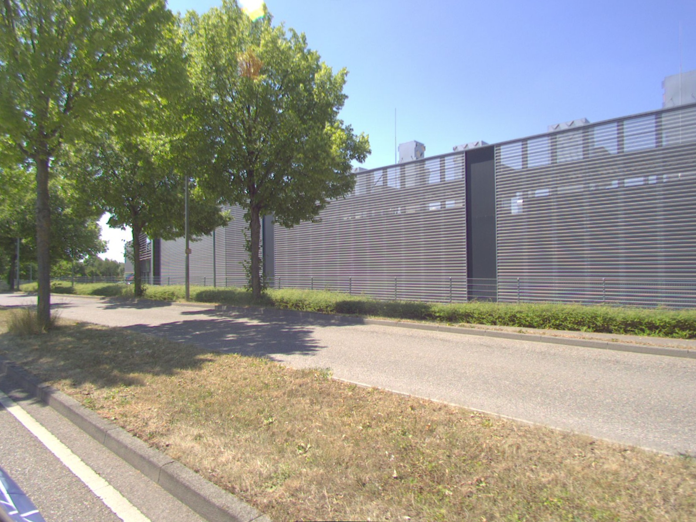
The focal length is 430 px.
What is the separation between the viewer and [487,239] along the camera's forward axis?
2115 cm

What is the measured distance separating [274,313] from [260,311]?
631mm

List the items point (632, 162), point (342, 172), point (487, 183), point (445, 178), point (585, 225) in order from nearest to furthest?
1. point (342, 172)
2. point (632, 162)
3. point (585, 225)
4. point (487, 183)
5. point (445, 178)

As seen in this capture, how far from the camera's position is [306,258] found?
96.9 ft

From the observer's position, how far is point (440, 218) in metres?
22.8

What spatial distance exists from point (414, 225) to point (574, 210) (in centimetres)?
793

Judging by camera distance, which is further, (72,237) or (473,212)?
(72,237)

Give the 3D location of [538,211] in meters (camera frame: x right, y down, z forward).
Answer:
(8.50, -2.16, 19.53)

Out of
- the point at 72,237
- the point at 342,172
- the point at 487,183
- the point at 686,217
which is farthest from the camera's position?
the point at 72,237

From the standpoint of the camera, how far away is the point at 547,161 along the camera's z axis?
1930cm

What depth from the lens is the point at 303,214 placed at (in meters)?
15.6

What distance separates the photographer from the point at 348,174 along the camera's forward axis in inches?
532

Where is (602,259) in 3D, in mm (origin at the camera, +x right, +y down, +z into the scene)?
(10343, -50, 17887)

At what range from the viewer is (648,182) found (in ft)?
55.4

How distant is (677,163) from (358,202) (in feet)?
50.7

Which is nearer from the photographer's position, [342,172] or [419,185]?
[342,172]

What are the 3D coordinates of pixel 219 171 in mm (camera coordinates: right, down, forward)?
(-4285, -2899, 14294)

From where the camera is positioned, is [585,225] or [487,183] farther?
[487,183]

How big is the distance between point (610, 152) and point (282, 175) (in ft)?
44.3

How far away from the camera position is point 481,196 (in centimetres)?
2124

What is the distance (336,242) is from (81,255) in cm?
2034

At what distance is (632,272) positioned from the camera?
17.2 m

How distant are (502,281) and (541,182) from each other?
4.69m
